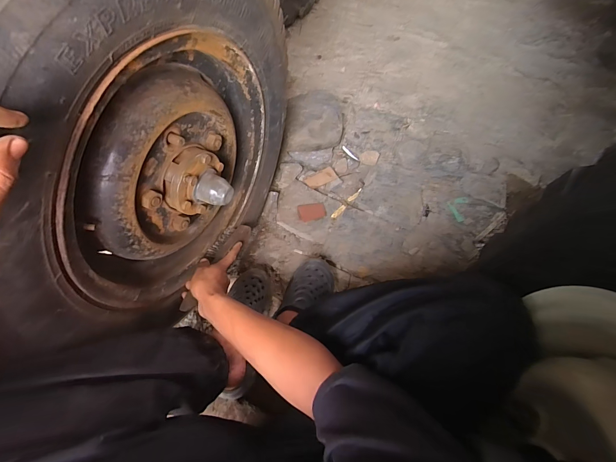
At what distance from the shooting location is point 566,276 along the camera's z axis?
0.321 metres

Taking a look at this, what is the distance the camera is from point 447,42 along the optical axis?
3.667 feet

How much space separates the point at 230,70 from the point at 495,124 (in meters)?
0.851

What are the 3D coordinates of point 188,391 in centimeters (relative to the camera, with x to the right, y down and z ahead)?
(-17.9, 24.1, 45.4)

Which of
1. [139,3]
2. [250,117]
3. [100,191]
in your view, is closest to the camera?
[139,3]

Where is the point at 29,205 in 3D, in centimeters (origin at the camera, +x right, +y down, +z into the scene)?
(-24.9, -2.3, 26.9)

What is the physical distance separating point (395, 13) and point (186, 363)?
1.454 meters

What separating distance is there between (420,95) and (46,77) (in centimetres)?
104.1

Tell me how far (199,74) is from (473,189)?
0.764 metres

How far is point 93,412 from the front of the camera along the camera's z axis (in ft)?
1.089

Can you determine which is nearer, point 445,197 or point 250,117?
point 250,117

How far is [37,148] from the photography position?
0.256 metres

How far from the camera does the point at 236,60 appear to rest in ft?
1.600

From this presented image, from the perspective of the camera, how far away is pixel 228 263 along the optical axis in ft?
2.062

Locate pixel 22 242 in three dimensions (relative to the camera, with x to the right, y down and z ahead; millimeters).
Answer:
(-260, 10, 276)

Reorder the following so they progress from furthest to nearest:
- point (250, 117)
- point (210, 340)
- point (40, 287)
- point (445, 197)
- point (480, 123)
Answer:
1. point (480, 123)
2. point (445, 197)
3. point (250, 117)
4. point (210, 340)
5. point (40, 287)

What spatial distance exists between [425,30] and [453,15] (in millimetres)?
160

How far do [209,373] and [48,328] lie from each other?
0.797 feet

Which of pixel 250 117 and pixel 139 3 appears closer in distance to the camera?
pixel 139 3

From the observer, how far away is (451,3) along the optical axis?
1.219 meters

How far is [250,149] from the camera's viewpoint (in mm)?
679

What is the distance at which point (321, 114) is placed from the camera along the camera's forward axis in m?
0.864

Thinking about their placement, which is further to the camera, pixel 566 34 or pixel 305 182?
pixel 566 34
